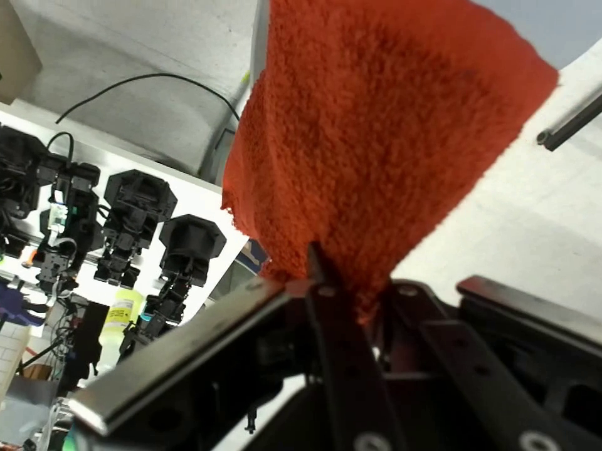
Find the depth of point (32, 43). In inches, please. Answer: Approx. 54.4 in.
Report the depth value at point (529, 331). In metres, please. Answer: Approx. 0.113 m.
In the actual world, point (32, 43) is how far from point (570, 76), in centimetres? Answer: Approx. 161.5 cm.
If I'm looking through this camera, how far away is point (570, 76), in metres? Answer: Approx. 1.388 m.
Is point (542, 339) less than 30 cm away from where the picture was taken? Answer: Yes.
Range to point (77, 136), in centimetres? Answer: Approx. 86.7 cm.
